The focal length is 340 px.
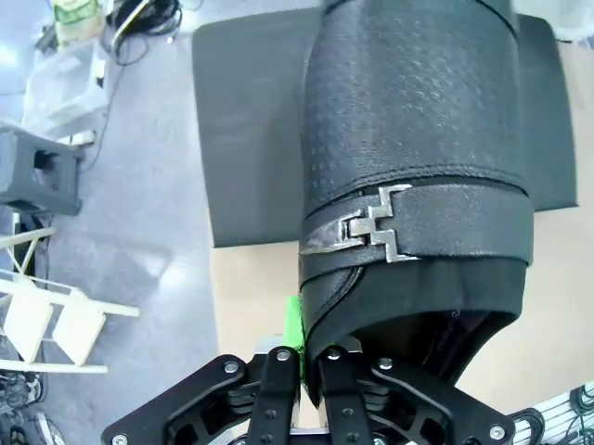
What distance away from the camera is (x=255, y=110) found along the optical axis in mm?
336

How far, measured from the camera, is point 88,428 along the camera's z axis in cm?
131.5

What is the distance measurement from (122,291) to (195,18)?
4.607 feet

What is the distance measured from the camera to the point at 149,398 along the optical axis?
51.53 inches

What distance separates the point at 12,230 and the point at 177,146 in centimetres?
119.1

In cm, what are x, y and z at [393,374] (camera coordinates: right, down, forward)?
(3.0, 4.6, 9.3)

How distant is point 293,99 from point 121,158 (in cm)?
137.0

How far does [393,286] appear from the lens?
0.298 feet

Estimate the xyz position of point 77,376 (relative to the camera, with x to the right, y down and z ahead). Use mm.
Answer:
(-1133, 792, 1343)

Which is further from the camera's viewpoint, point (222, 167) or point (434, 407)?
point (222, 167)

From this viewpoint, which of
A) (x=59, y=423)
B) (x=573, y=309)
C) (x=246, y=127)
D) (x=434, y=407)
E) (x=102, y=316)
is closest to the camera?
(x=434, y=407)

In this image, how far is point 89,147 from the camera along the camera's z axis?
1.437 metres

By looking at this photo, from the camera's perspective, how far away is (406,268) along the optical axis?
0.090m

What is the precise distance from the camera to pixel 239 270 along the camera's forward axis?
42.1 centimetres

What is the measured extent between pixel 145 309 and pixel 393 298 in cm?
147.0

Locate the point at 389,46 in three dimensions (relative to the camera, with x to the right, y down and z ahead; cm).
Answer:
(3.2, -6.1, 10.2)

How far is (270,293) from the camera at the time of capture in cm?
41.5

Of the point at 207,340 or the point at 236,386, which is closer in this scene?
the point at 236,386

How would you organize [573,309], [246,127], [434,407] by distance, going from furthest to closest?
[573,309] → [246,127] → [434,407]

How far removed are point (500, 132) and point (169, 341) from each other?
1.473 metres

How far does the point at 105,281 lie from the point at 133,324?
243 millimetres

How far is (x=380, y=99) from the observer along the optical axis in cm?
10.2

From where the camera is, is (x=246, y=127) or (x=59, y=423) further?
(x=59, y=423)
